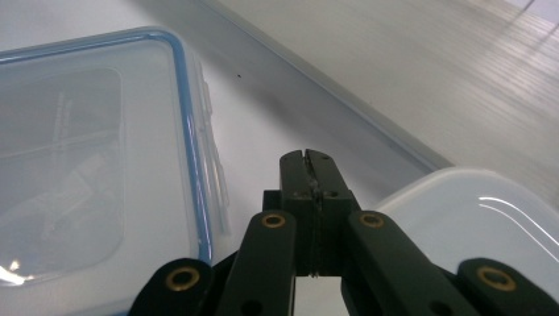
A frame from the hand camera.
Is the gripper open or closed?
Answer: The gripper is closed.
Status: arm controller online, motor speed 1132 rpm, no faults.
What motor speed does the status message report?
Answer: 1132 rpm
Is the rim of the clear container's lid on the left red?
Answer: No, it's blue.
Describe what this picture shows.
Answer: A black gripper points over a white surface, with a clear blue-rimmed container on the left and a rounded white object at the lower right.
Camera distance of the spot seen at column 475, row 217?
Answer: 16 centimetres
